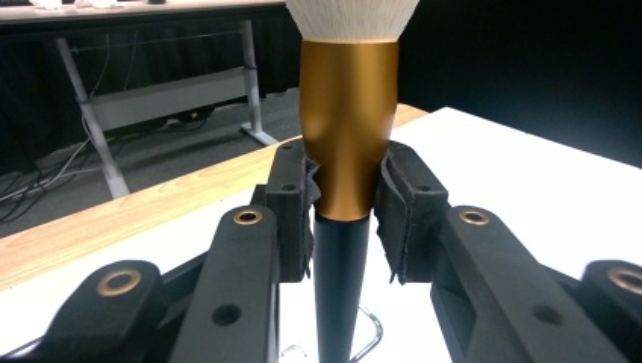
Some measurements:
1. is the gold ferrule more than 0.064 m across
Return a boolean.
False
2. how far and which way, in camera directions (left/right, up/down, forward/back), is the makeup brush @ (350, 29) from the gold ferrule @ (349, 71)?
Right: 0.000 m, up: 0.009 m and back: 0.004 m
